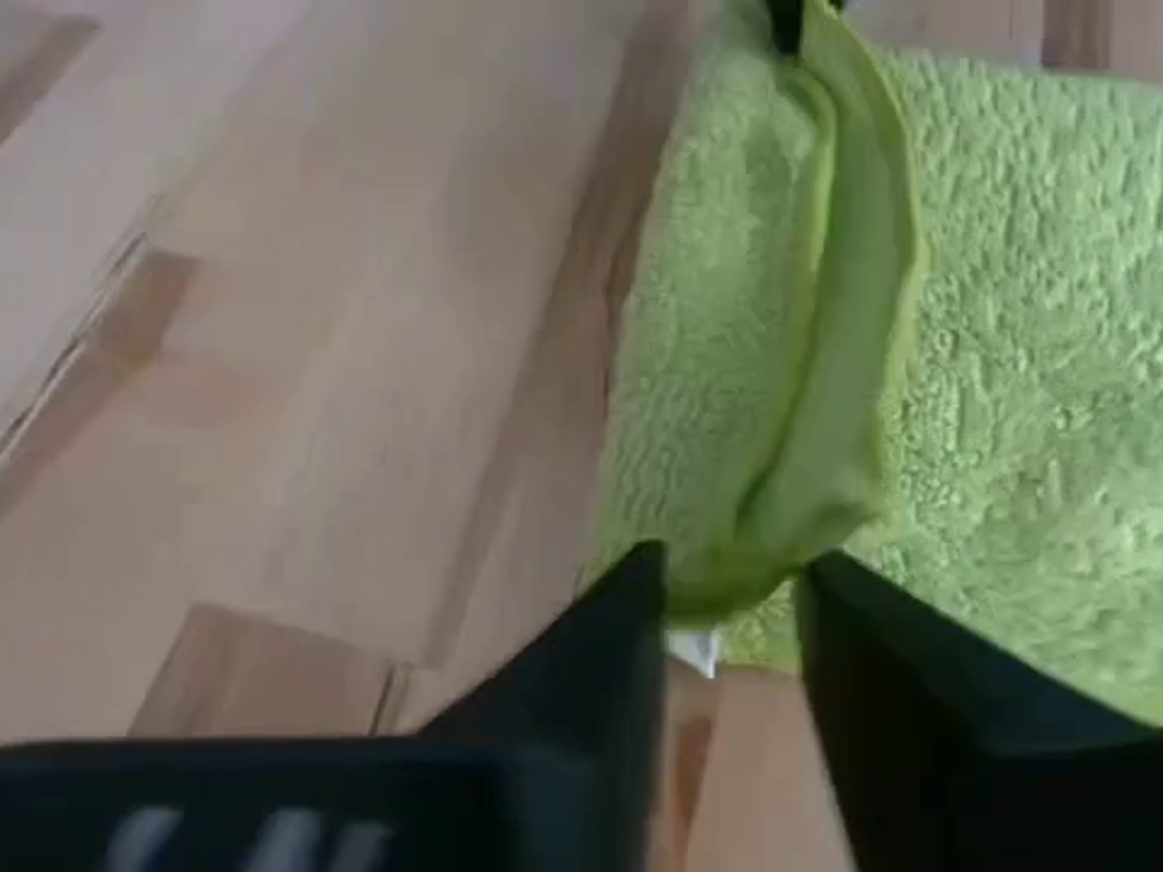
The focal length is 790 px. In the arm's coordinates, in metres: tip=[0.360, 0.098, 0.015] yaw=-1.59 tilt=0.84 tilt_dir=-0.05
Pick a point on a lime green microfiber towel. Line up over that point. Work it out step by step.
Lime green microfiber towel: at (1142, 500)
Going straight down, the gripper lands at: (718, 605)
Offset right in the image ≈ 0.073 m
Offset up in the image ≈ 0.018 m
Image right, in the arm's axes = (cos(yaw), sin(yaw)) = (cos(-1.59), sin(-1.59)) = (-0.019, -1.000)
Image up, in the arm's axes = (-sin(yaw), cos(yaw)) = (1.000, -0.019)
Move = offset right * image right + offset up * image up = 0.073 * (-0.019, -1.000) + 0.018 * (1.000, -0.019) = (0.017, -0.073) m
Goal = tip + move = (0.360, 0.098) + (0.017, -0.073) = (0.377, 0.025) m
Length of the move = sqrt(0.017^2 + (-0.073)^2) = 0.075 m
Lined up before moving (within 0.02 m)? 0.075 >= 0.02, so no
